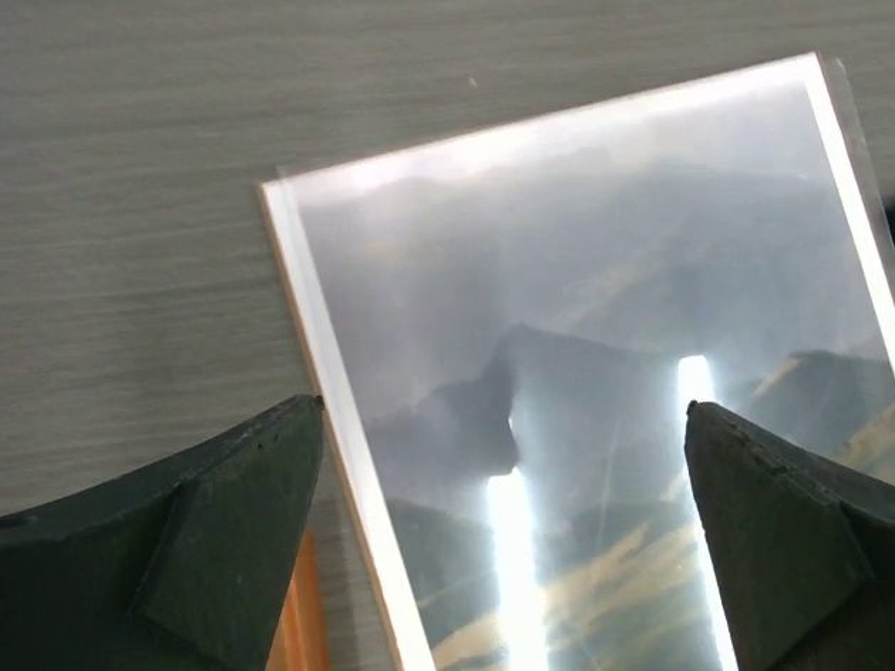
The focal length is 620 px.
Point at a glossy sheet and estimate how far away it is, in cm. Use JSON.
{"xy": [568, 271], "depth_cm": 30.5}
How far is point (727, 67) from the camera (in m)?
0.33
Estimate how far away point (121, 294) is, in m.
0.27
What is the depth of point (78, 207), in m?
0.27
